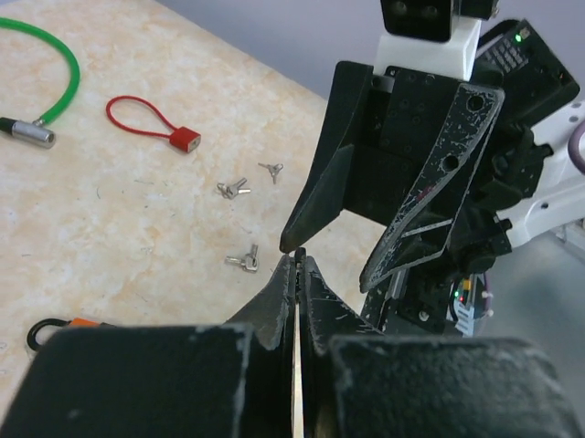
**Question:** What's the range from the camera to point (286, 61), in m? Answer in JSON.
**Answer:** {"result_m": 0.719}

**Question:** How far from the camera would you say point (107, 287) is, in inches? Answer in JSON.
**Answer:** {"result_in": 14.9}

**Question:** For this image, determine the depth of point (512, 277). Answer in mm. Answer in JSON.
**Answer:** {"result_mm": 592}

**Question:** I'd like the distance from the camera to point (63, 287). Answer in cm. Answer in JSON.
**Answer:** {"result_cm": 36.4}

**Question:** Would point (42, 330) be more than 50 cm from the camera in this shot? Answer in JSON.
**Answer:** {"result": false}

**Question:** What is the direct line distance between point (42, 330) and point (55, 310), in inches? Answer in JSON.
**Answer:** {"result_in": 0.8}

